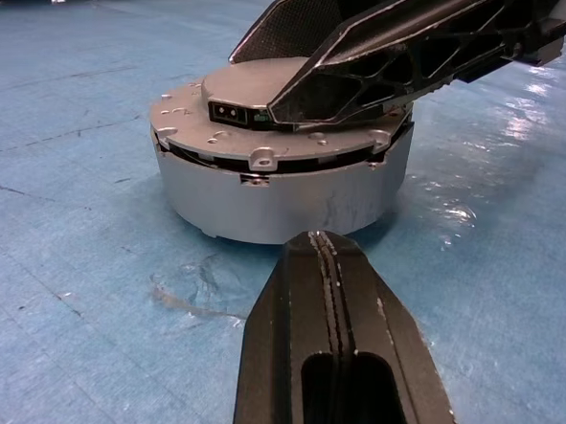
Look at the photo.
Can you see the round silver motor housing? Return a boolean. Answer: True
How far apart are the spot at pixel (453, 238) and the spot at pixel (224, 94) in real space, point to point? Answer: 9.9 centimeters.
